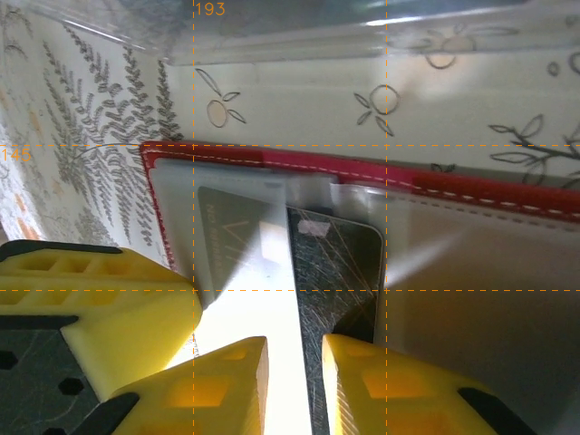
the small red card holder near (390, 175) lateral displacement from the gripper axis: 1.9 cm right
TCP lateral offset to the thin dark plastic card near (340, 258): 1.0 cm right
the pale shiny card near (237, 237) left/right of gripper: Left
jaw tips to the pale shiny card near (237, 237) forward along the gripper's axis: 2.4 cm
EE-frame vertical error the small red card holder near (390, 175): 4.9 cm up
